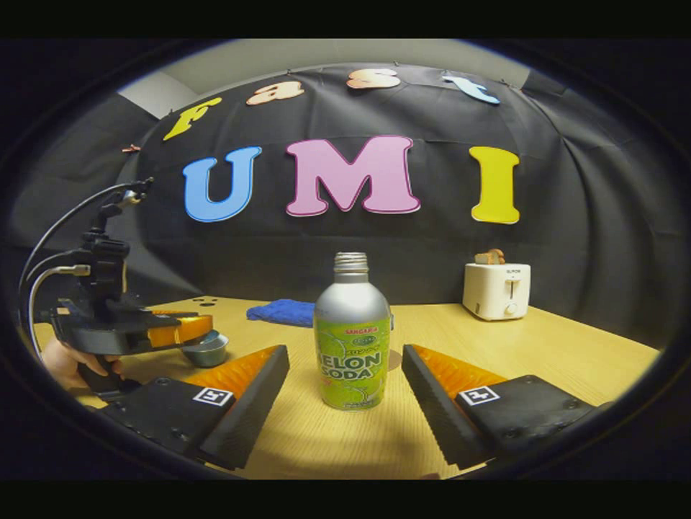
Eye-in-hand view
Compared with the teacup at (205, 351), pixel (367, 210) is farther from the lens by 15.2 inches.
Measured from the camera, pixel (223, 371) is 4.1 inches away.
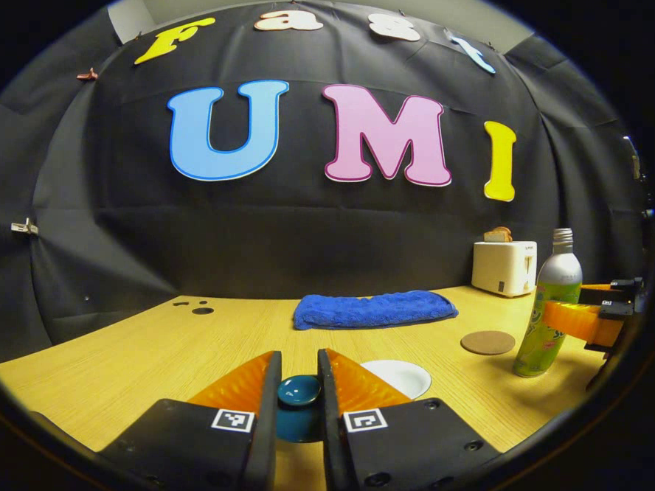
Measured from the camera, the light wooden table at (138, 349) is 9.6 inches away.
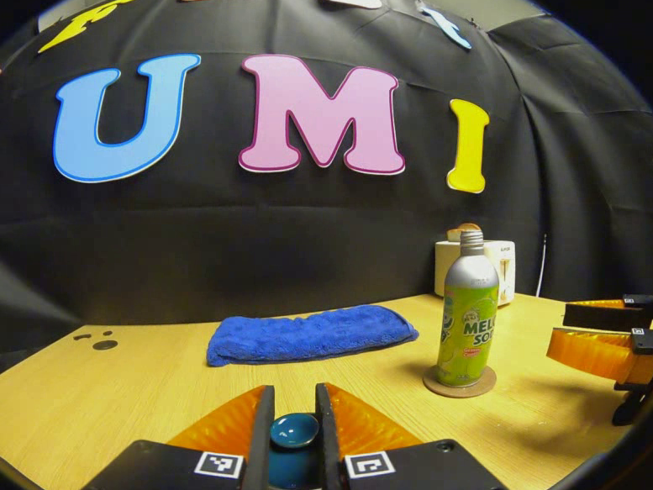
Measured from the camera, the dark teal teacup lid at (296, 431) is 3.7 inches away.
